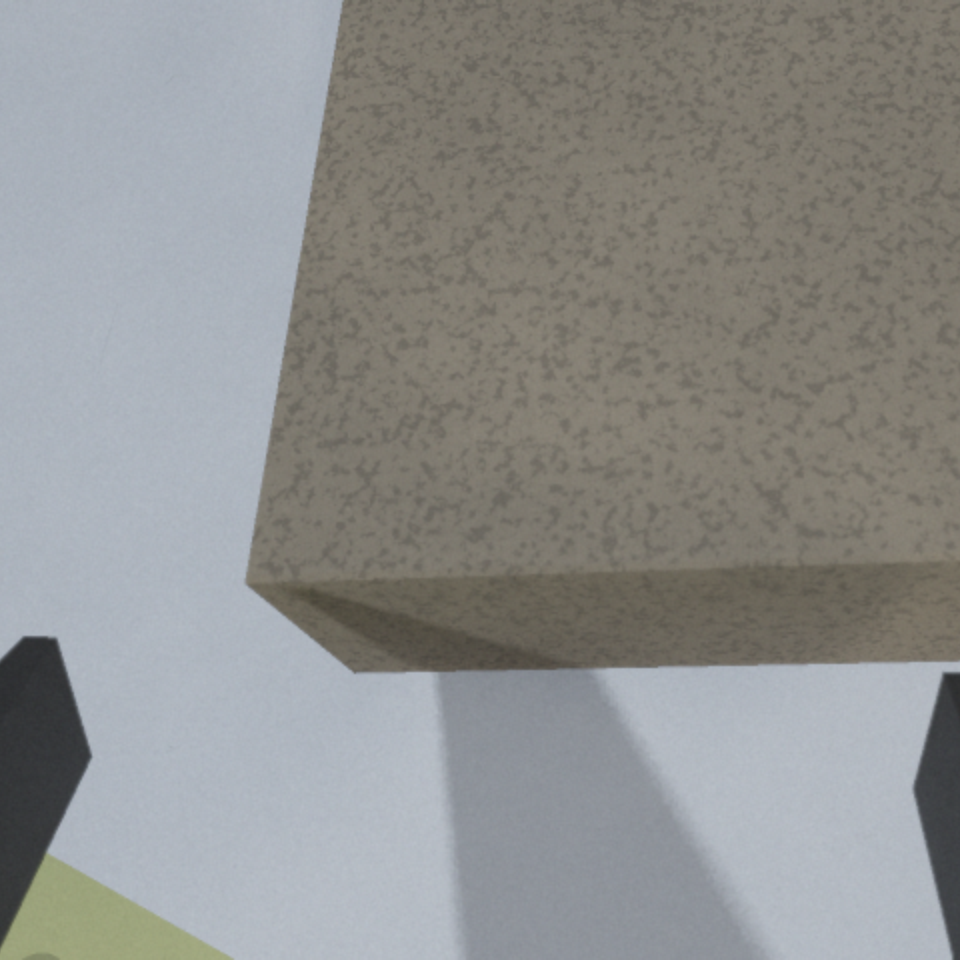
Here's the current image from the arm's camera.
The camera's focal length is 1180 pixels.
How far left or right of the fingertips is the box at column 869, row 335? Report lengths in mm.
right by 44 millimeters
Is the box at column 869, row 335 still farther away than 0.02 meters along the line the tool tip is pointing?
yep
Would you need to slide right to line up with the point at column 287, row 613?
nope
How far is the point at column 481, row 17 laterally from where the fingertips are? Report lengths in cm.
left by 1.1 centimeters
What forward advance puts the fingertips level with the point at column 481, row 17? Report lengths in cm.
10.6 centimeters
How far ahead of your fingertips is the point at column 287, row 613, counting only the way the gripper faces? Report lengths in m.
0.032 meters
